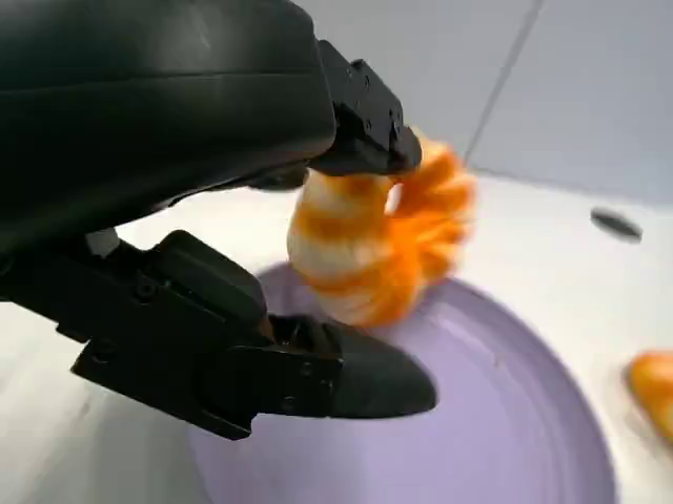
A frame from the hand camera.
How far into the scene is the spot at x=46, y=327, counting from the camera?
0.211 m.
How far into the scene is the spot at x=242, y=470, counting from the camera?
0.170 m.
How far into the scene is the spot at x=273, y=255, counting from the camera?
0.291 m.
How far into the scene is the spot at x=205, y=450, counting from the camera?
0.171 m.
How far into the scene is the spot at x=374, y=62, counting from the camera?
0.381 m.
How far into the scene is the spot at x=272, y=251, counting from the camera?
0.294 m.
